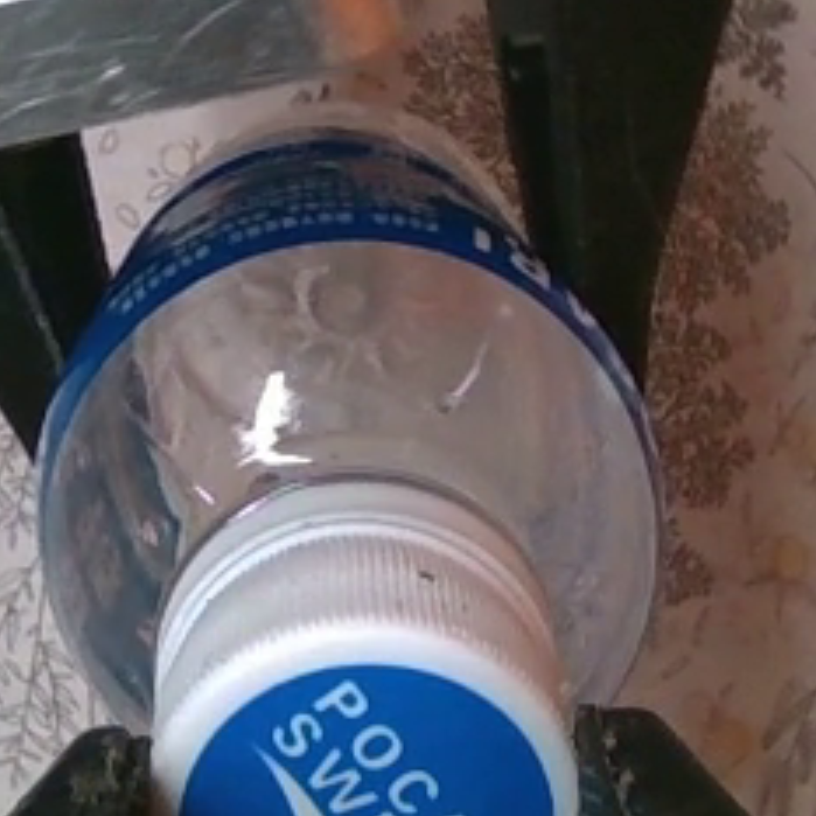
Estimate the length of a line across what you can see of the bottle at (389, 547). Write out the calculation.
Actual size: about 5.8 cm
Opposite edges: (87, 664), (652, 446)
Apparent size = sqrt((652 - 87)^2 + (664 - 446)^2) = 606 px
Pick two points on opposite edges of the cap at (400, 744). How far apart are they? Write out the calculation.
Actual size: about 2.6 cm
Opposite edges: (155, 744), (569, 744)
Apparent size = 569 - 155 = 414 px
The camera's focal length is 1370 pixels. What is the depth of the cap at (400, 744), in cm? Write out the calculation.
Depth = focal length * actual size / apparent size = 1370 * 2.6 / 414 = 8.6 cm
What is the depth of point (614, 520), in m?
0.127
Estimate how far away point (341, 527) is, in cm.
9.2
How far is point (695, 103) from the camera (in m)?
0.141
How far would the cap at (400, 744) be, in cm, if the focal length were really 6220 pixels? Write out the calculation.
Depth = focal length * actual size / apparent size = 6220 * 2.6 / 414 = 39.1 cm
